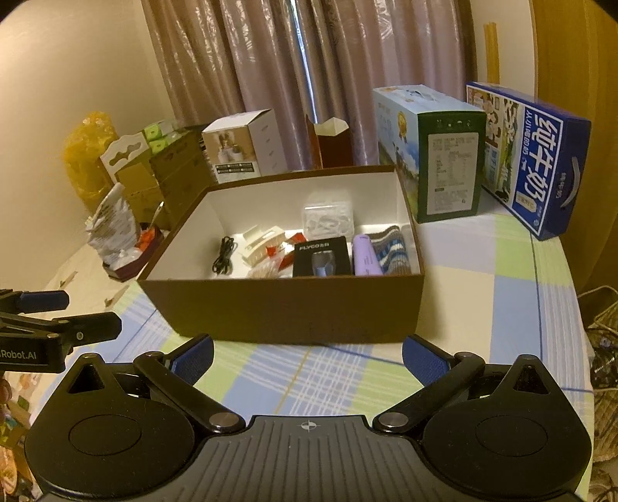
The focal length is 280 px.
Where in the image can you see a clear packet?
(328,220)

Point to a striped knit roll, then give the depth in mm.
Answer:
(392, 251), 388 mm

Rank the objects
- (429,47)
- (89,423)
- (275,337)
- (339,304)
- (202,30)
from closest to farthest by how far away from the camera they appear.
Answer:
1. (89,423)
2. (339,304)
3. (275,337)
4. (429,47)
5. (202,30)

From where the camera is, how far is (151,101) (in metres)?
1.536

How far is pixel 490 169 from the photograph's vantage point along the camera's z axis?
0.487 meters

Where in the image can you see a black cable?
(224, 260)

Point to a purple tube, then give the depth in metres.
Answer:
(367, 260), 0.390 metres

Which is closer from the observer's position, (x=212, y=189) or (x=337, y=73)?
(x=212, y=189)

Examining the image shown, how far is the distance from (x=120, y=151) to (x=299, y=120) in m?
0.997

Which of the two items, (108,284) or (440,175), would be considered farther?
(108,284)

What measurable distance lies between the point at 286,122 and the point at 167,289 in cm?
140.3

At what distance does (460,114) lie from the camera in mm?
349

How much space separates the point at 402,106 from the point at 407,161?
100 mm

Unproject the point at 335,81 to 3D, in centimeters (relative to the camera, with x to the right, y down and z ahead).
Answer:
(13.3, -90.7, 119.7)

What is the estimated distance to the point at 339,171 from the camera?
0.445 metres

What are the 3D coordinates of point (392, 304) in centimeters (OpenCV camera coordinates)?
(8.5, 3.8, 28.3)

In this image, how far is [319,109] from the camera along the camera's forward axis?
4.289 feet

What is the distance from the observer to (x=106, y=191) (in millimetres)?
1258

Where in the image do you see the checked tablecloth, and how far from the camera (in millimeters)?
(309, 370), 333 millimeters

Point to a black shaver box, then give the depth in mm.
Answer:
[320,256], 404 mm

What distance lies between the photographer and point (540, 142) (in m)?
0.317

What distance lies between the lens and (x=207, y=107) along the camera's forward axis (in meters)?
1.603

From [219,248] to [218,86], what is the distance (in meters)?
1.356
